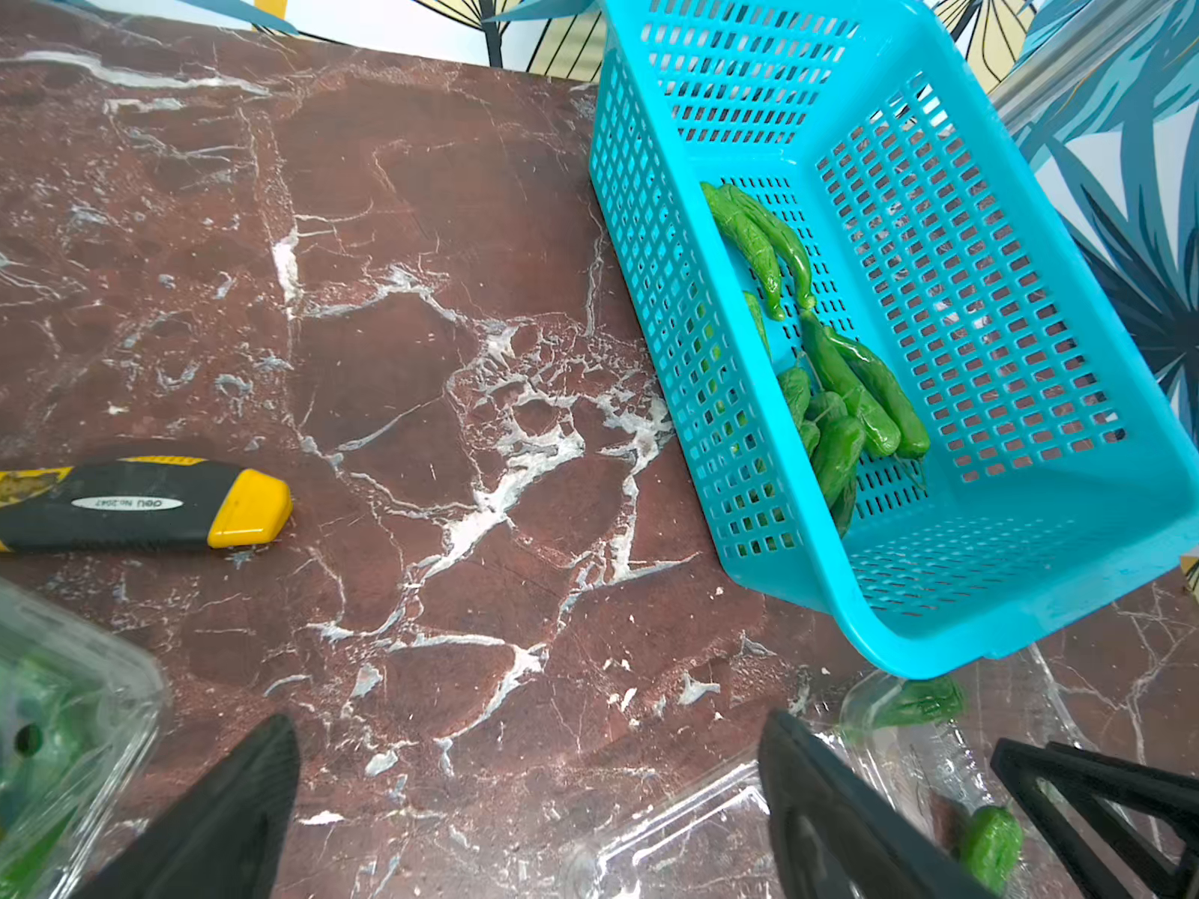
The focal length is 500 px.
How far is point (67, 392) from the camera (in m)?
0.225
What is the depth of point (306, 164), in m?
0.295
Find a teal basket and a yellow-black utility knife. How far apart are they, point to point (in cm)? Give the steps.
Teal basket: at (824, 104), depth ~ 37.3 cm
Yellow-black utility knife: at (145, 500), depth ~ 20.2 cm
Offset in the image plane ~ 45.5 cm
Depth offset = 37.3 - 20.2 = 17.1 cm
Distance = sqrt(offset in the image plane**2 + depth offset**2) = sqrt(45.5**2 + 17.1**2) = 48.6 cm
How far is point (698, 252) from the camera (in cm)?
21.6
